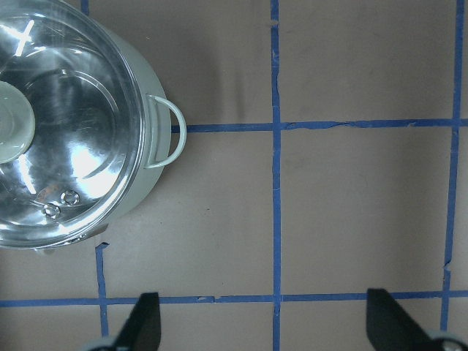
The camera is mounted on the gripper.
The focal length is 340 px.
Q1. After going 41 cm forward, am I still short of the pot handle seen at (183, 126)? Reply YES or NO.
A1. NO

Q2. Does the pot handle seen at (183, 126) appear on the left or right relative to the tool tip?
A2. left

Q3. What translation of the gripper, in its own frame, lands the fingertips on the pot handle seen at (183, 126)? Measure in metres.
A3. left 0.064, up 0.086, forward 0.183

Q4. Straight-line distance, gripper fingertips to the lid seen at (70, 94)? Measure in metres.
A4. 0.359

